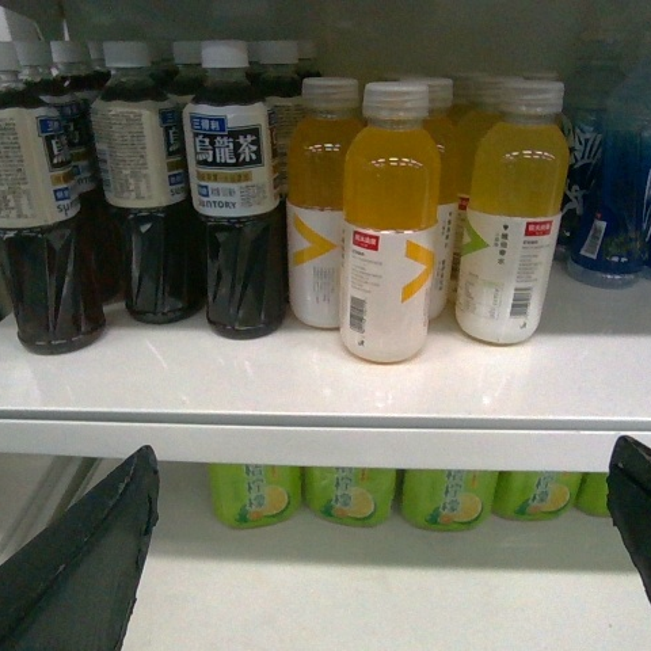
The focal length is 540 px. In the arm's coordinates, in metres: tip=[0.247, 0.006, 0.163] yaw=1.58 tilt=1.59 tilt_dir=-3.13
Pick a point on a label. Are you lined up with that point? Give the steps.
Label: at (14, 149)
Spot straight below the gripper: below the image
Error right in the image ≈ -0.214 m
Error up in the image ≈ 0.278 m
Image right, in the arm's axes = (cos(yaw), sin(yaw)) = (cos(1.58), sin(1.58)) = (-0.009, 1.000)
Image up, in the arm's axes = (-sin(yaw), cos(yaw)) = (-1.000, -0.009)
Move = error right × image right + error up × image up = -0.214 × (-0.009, 1.000) + 0.278 × (-1.000, -0.009) = (-0.276, -0.217) m
Target = tip + move = (0.247, 0.006) + (-0.276, -0.217) = (-0.029, -0.211) m
Distance to move = √((-0.276)² + (-0.217)²) = 0.351 m
Lined up (within 0.02 m)? 0.351 ≥ 0.02, so no
